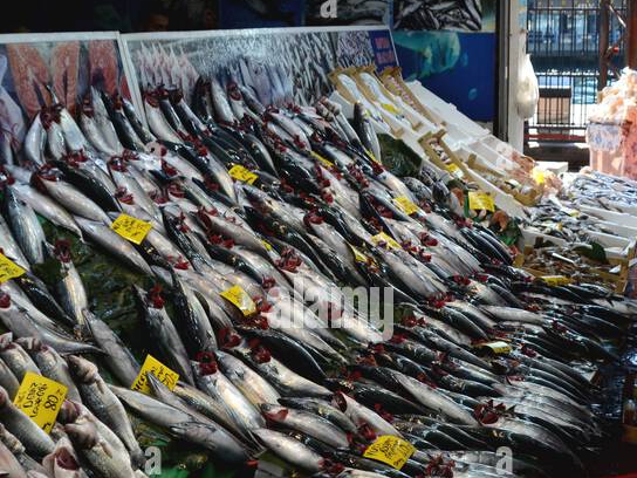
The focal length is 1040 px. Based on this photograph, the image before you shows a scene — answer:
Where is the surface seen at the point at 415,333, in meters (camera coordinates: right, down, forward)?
(0.48, 0.47, 5.11)

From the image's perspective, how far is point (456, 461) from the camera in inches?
150

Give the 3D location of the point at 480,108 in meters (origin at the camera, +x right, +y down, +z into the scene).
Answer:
(1.64, -1.30, 10.69)

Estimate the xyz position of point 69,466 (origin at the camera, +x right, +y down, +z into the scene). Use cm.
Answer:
(-77, 70, 316)

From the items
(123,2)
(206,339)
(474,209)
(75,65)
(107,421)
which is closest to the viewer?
(107,421)

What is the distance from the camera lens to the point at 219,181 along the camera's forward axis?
5.55 m

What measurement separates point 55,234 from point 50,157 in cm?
62

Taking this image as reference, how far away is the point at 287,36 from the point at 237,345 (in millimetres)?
3888

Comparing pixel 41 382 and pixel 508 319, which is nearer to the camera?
pixel 41 382

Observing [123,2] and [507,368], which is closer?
[507,368]

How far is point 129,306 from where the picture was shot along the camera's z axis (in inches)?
168

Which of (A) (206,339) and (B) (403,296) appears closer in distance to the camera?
(A) (206,339)

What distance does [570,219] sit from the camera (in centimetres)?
807

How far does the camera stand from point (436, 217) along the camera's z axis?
694cm

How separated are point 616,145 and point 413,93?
4.73 meters

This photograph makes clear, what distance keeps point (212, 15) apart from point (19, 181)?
674cm

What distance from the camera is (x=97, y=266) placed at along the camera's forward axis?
4.41m

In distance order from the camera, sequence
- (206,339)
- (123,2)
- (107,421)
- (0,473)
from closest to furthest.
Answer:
(0,473), (107,421), (206,339), (123,2)

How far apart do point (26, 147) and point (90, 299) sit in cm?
100

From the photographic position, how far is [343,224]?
5.84 m

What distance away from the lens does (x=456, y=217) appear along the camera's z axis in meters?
7.23

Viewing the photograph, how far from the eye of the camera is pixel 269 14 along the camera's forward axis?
10.9 m

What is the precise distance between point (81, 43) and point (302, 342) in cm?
204
